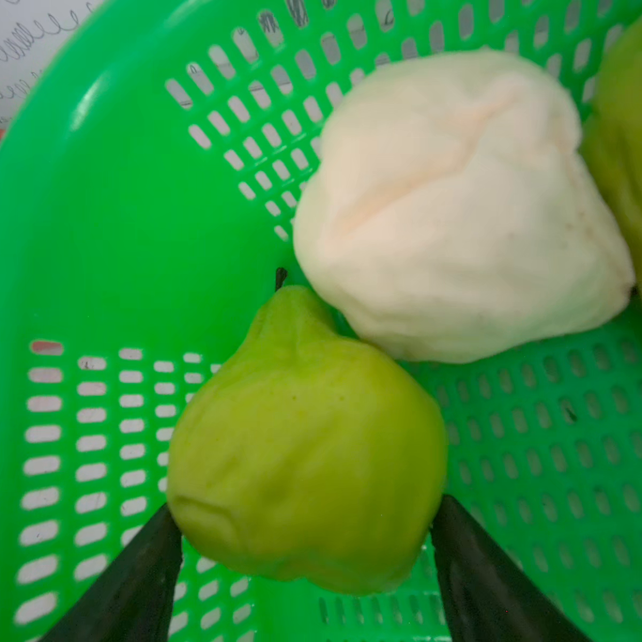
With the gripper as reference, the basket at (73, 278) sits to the left.
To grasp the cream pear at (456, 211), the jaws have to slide right.
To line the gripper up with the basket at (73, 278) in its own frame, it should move 7 cm to the left and 5 cm up.
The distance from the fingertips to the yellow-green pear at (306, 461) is 3 cm.
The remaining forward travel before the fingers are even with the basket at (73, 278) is 4 cm.
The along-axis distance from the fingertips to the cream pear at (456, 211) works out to 1 cm.
